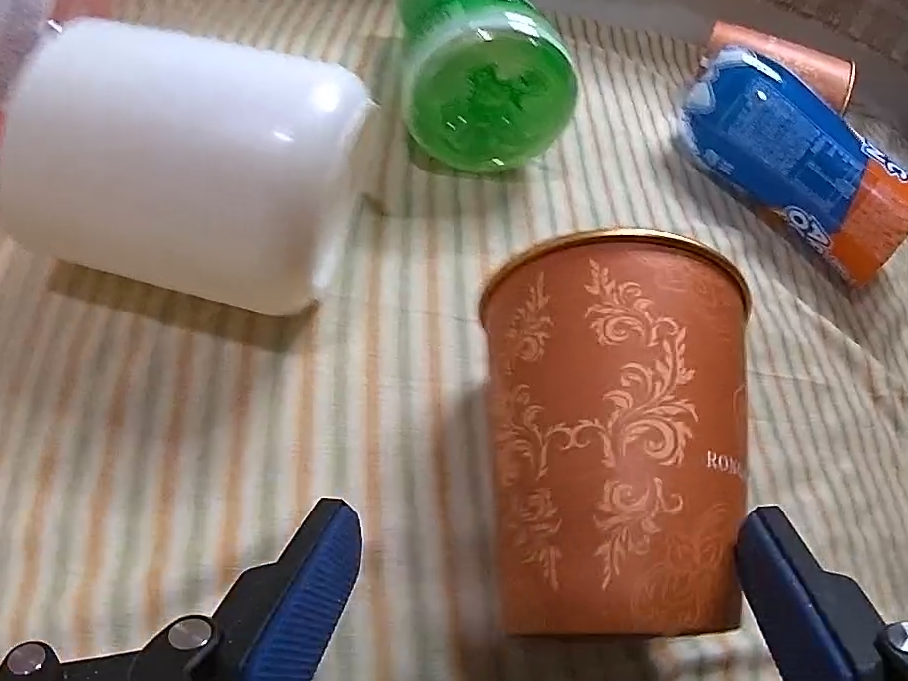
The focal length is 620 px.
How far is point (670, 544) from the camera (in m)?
0.11
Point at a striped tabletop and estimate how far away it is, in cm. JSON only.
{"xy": [43, 441], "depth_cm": 12.1}
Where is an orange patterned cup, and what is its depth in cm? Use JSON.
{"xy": [618, 436], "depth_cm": 11.4}
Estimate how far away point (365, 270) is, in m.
0.19
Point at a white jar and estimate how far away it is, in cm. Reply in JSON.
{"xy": [172, 162], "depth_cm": 11.5}
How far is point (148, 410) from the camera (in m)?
0.14
